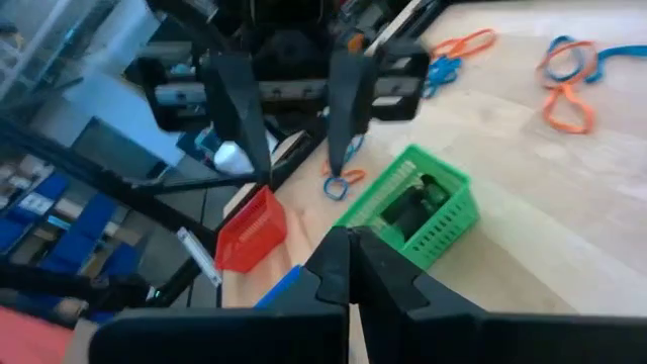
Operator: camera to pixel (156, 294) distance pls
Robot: 81.2 centimeters, roughly.
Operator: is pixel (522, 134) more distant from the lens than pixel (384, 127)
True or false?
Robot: False
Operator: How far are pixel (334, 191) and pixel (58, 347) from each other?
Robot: I get 223.5 centimeters.
